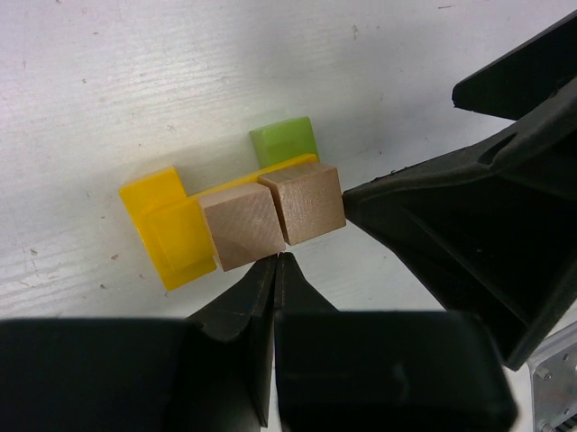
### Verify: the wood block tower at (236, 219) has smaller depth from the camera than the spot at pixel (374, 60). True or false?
True.

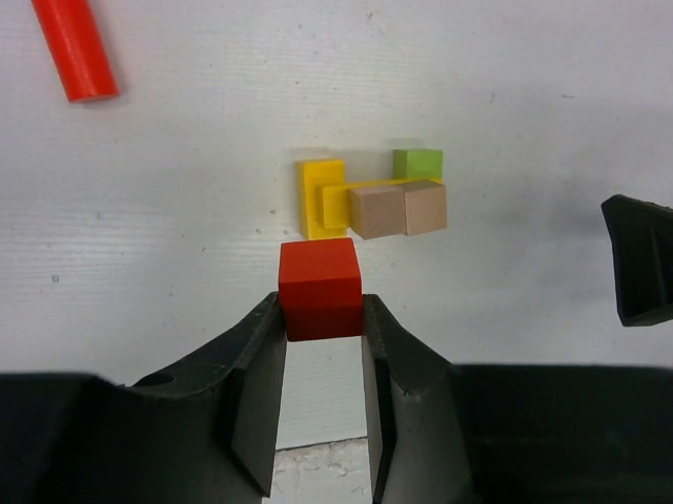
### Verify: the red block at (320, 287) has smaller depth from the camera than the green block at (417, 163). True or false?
True.

